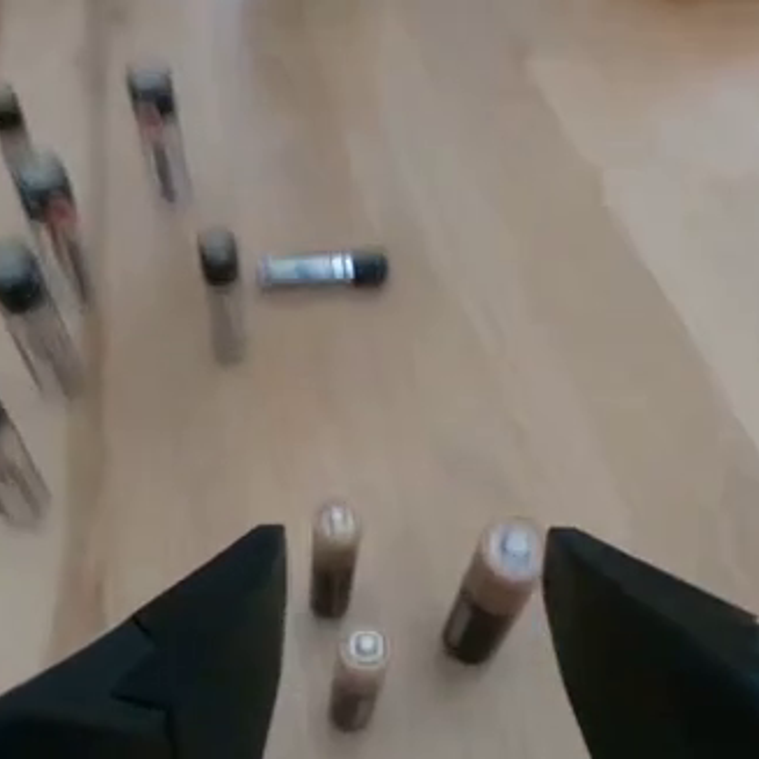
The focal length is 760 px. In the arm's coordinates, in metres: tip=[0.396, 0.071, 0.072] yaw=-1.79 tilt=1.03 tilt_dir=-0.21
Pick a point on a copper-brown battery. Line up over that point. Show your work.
Copper-brown battery: at (502, 576)
Where the gripper would land: (399, 719)
Error right in the picture ≈ 0.018 m
Error up in the picture ≈ 0.012 m
Picture right, in the arm's axes = (cos(yaw), sin(yaw)) = (cos(-1.79), sin(-1.79)) = (-0.217, -0.976)
Picture up, in the arm's axes = (-sin(yaw), cos(yaw)) = (0.976, -0.217)
Move = error right × picture right + error up × picture up = 0.018 × (-0.217, -0.976) + 0.012 × (0.976, -0.217) = (0.008, -0.020) m
Target = tip + move = (0.396, 0.071) + (0.008, -0.020) = (0.404, 0.051) m
Distance to move = √(0.008² + (-0.020)²) = 0.022 m
Already lined up (within 0.02 m)? 0.022 ≥ 0.02, so no
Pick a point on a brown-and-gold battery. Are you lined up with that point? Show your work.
Brown-and-gold battery: at (337, 525)
Where the gripper would land: (399, 719)
Error right in the picture ≈ -0.014 m
Error up in the picture ≈ 0.025 m
Picture right, in the arm's axes = (cos(yaw), sin(yaw)) = (cos(-1.79), sin(-1.79)) = (-0.217, -0.976)
Picture up, in the arm's axes = (-sin(yaw), cos(yaw)) = (0.976, -0.217)
Move = error right × picture right + error up × picture up = -0.014 × (-0.217, -0.976) + 0.025 × (0.976, -0.217) = (0.027, 0.008) m
Target = tip + move = (0.396, 0.071) + (0.027, 0.008) = (0.423, 0.079) m
Distance to move = √(0.027² + 0.008²) = 0.028 m
Lined up (within 0.02 m)? 0.028 ≥ 0.02, so no
